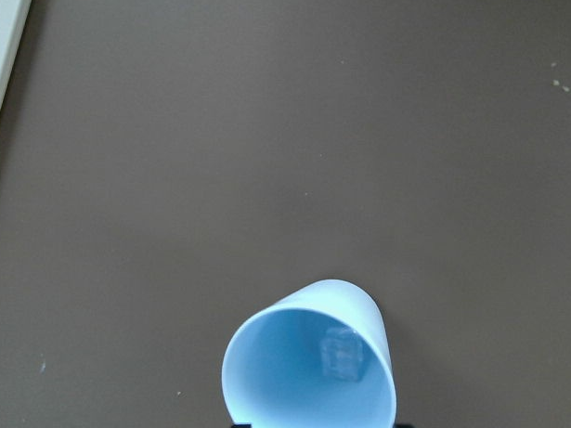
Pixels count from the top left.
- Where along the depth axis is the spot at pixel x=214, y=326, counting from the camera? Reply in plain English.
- 297 mm.
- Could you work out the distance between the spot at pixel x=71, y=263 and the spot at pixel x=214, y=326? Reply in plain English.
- Just about 127 mm.
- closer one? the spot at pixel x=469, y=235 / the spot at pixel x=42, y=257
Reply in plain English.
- The nearer one is the spot at pixel x=469, y=235.
